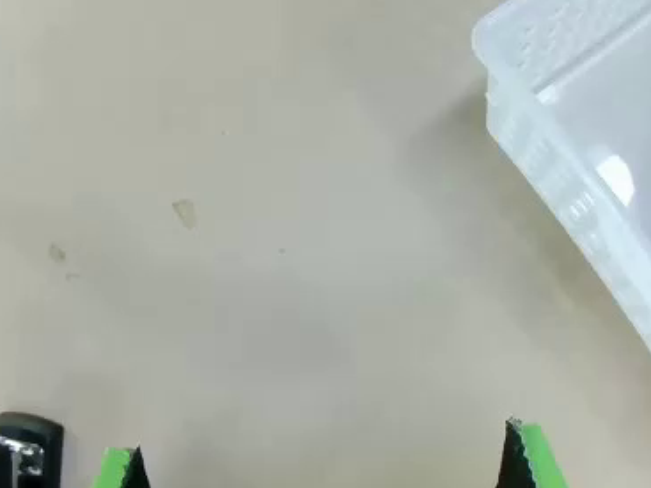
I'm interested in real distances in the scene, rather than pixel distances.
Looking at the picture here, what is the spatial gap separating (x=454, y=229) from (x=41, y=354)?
0.179 meters

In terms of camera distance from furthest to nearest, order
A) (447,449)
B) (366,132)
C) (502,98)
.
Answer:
(366,132) → (447,449) → (502,98)

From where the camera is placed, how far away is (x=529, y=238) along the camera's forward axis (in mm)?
243

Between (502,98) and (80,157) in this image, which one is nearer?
(502,98)

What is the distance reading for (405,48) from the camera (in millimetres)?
260

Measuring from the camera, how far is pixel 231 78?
0.265 m

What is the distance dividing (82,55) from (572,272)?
23.2 centimetres

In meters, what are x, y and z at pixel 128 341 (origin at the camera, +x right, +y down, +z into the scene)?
(-0.080, 0.040, 0.251)

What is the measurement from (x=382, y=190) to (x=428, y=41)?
0.068 metres

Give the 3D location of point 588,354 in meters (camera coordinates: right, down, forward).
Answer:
(0.102, 0.042, 0.234)

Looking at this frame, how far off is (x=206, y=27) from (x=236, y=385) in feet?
0.506

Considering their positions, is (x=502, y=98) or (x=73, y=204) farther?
(x=73, y=204)

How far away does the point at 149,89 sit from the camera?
0.267 metres

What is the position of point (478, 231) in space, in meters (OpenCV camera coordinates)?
(0.059, -0.005, 0.245)

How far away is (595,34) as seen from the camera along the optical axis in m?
0.239

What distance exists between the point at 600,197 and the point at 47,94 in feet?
0.776

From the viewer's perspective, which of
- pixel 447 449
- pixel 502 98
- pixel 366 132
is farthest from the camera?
pixel 366 132

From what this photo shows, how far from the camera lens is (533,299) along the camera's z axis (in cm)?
23.9

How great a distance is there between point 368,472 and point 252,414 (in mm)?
50

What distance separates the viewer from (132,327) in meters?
0.251

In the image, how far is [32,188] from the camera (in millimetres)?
266

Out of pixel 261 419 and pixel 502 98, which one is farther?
pixel 261 419

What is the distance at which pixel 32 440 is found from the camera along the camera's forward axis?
23.4 cm
